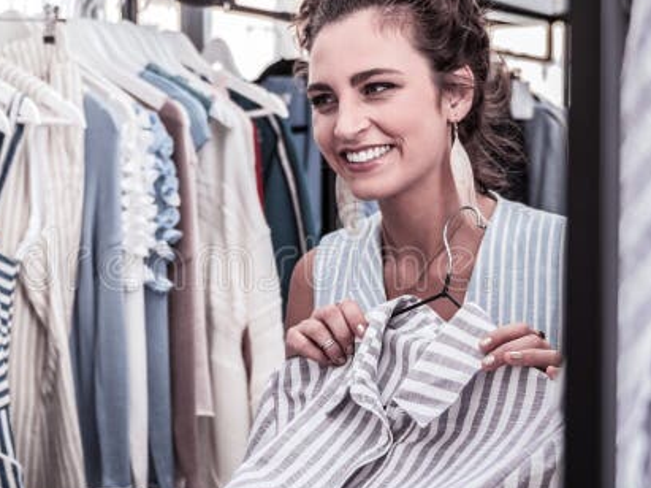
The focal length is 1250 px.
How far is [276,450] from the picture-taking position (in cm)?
130

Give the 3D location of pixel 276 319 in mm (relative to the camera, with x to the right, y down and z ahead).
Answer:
(-114, 174, 2873)

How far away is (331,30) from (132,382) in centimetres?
95

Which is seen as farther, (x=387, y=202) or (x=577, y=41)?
(x=387, y=202)

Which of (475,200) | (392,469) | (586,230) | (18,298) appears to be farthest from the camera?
(18,298)

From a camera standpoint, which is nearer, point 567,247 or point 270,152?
point 567,247

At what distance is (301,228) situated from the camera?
9.83 ft

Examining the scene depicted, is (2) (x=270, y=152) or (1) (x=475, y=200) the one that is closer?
(1) (x=475, y=200)

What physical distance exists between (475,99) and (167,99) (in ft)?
2.89

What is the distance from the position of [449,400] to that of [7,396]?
4.00 ft

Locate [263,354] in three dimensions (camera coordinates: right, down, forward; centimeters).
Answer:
(-14, 25, 286)

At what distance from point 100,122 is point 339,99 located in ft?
2.49

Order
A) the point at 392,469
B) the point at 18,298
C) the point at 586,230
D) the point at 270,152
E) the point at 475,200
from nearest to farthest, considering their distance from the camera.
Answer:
the point at 586,230
the point at 392,469
the point at 475,200
the point at 18,298
the point at 270,152

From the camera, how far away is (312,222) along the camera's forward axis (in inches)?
120

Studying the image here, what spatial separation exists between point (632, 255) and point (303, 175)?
244 cm

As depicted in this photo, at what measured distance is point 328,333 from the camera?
4.64 ft

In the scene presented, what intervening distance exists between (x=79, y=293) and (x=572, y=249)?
2.07 meters

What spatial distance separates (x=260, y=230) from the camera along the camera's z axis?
2.89 meters

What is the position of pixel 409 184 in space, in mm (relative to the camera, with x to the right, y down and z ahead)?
(129, -92, 1934)

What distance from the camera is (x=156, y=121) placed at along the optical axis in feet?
8.66

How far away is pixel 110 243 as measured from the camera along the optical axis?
252 centimetres

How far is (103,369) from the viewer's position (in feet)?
8.33

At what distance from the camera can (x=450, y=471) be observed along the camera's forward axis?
122 centimetres
